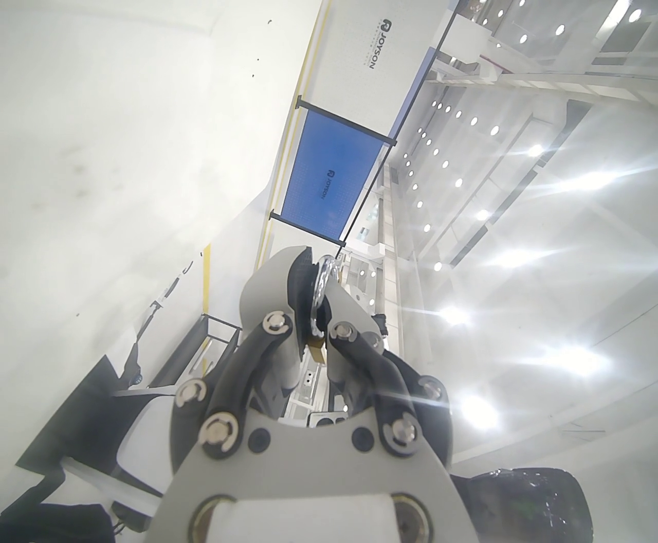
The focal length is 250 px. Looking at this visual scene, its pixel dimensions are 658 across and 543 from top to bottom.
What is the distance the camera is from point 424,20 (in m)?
1.904

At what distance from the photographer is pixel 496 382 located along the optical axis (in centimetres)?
414.4

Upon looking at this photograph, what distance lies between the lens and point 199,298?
212.5 centimetres

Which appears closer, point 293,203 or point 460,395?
point 293,203

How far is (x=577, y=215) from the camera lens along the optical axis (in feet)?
11.995

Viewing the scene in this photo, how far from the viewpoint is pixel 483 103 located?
632.8 centimetres

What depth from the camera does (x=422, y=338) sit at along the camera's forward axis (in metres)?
5.933

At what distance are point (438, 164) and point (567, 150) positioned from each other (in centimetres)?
356.2

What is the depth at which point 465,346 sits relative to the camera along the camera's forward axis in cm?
489.4

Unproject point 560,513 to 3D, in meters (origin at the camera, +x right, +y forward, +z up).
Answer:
(0.462, 0.395, -0.466)

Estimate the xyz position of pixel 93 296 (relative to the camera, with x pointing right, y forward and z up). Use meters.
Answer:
(-0.199, 0.206, -0.023)

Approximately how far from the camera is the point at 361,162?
284.0 cm

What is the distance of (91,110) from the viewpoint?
0.137 m

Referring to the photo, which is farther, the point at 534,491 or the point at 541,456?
the point at 541,456

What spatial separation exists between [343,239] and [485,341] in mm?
3486

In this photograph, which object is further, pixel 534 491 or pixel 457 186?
pixel 457 186

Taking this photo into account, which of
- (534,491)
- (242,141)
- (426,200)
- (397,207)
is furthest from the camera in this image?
(397,207)

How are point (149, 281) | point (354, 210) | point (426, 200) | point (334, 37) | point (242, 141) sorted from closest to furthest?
point (149, 281) < point (242, 141) < point (334, 37) < point (354, 210) < point (426, 200)

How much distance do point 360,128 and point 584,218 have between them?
12.778 ft

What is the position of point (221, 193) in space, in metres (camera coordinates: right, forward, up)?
(-0.157, 0.389, 0.124)

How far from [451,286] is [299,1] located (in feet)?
20.495

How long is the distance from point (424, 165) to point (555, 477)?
8.841 m

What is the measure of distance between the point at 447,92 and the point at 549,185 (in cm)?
512.9
